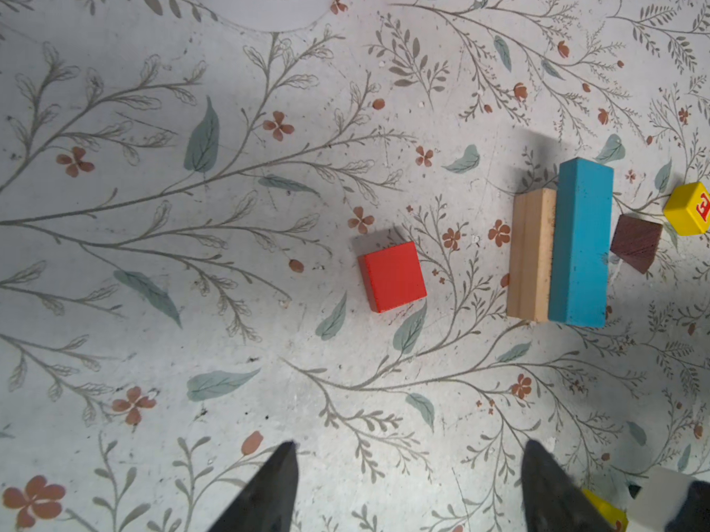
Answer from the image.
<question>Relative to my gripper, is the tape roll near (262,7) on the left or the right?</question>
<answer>To bring the tool in line with the tape roll near (262,7), nudge it left.</answer>
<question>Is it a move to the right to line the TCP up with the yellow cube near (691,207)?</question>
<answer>Yes</answer>
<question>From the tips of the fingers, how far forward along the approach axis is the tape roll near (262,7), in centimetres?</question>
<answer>Along where the gripper points, the separation between its tips and the tape roll near (262,7) is 14.1 centimetres.</answer>
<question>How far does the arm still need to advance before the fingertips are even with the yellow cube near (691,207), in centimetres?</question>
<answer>Counting only the direction the gripper points, the yellow cube near (691,207) is ahead of the jaw tips by 20.1 centimetres.</answer>
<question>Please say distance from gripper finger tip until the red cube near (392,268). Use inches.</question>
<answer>Measured from the fingertips, the red cube near (392,268) is 4.2 inches away.</answer>
